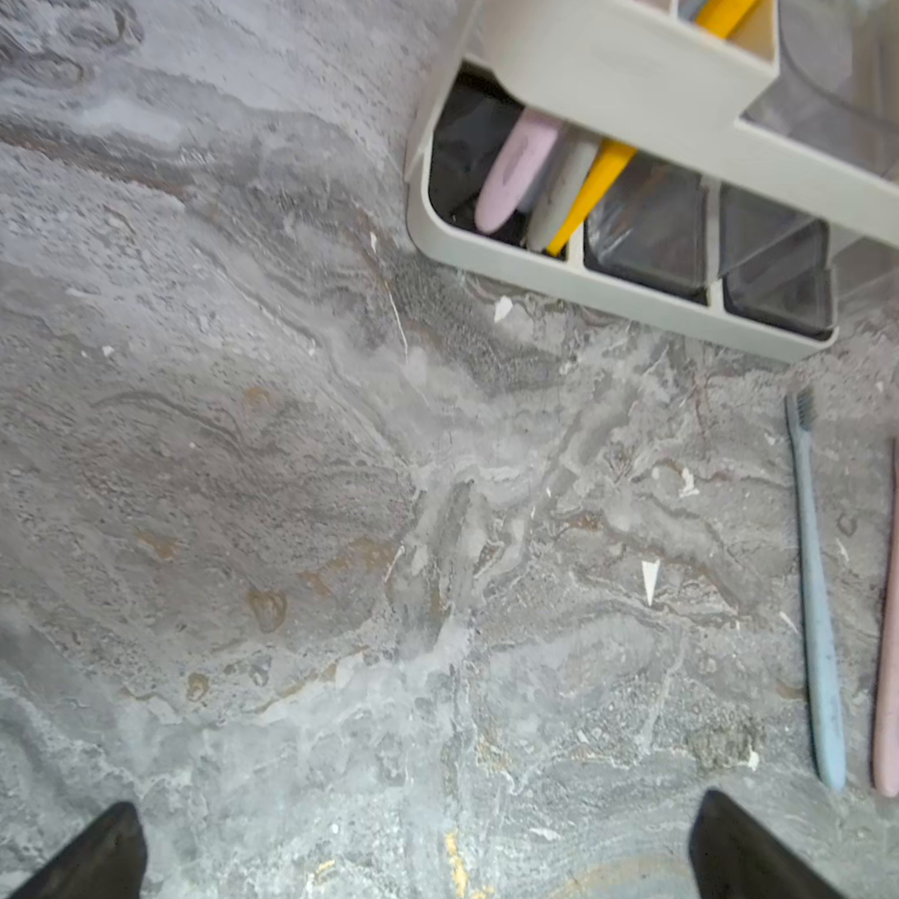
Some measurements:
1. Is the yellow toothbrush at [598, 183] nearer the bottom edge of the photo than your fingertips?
no
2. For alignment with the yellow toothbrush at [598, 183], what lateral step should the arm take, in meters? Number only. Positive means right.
+0.068
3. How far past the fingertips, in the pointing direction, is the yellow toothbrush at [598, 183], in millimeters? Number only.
172
